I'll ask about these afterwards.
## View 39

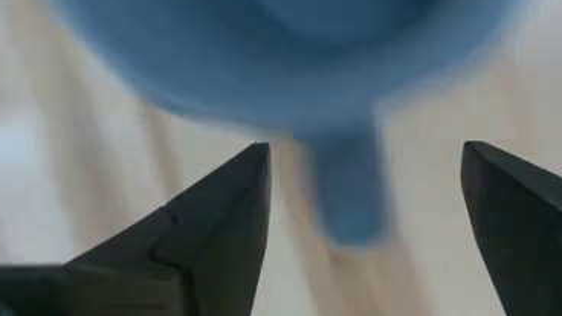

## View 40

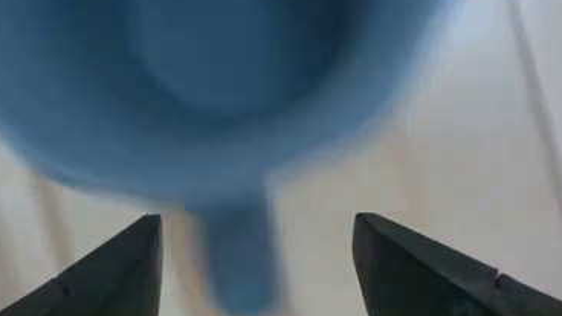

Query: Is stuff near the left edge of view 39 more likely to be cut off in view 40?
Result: yes
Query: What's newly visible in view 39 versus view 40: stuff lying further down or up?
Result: down
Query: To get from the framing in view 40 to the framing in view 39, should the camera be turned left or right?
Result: left
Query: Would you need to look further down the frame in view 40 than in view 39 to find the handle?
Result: yes
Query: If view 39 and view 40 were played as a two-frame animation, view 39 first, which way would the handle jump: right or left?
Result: left
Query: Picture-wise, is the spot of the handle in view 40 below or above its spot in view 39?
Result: below
